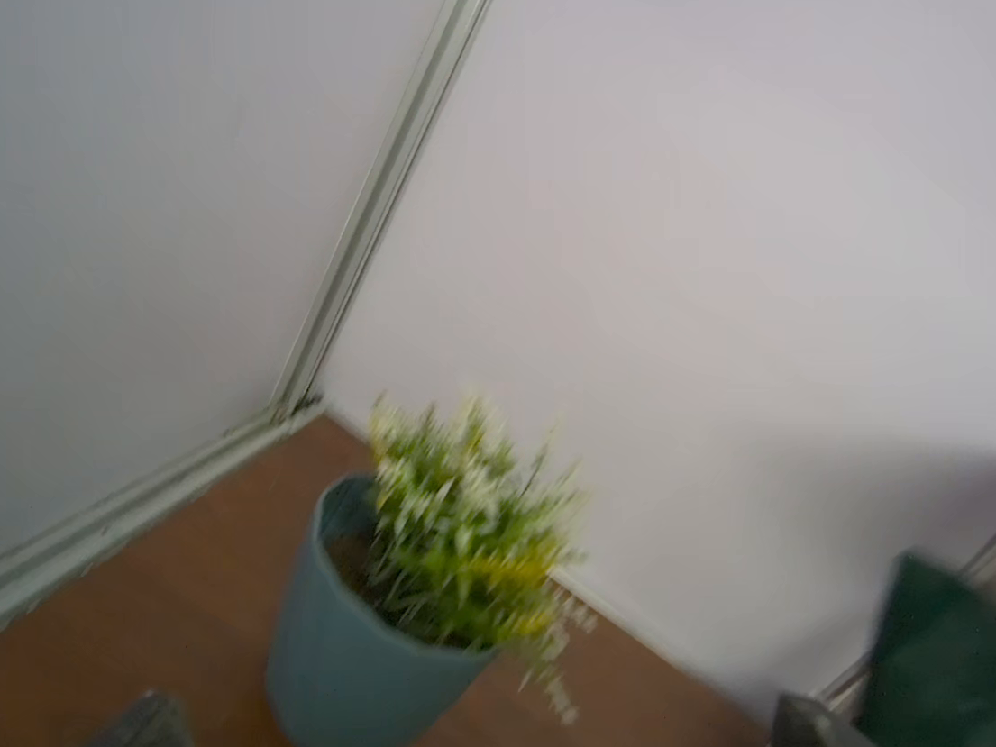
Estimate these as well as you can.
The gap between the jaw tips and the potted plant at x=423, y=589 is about 22 cm.
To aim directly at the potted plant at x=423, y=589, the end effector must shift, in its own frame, down.
